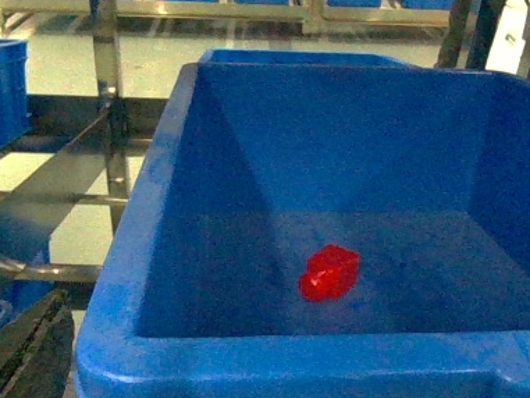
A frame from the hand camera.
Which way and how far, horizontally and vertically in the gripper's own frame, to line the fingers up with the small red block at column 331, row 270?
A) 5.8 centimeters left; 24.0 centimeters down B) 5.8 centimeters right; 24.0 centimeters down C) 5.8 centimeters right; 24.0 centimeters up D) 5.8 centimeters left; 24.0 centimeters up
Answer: B) 5.8 centimeters right; 24.0 centimeters down
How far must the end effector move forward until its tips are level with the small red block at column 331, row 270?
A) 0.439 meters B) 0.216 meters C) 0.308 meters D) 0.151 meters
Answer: C) 0.308 meters
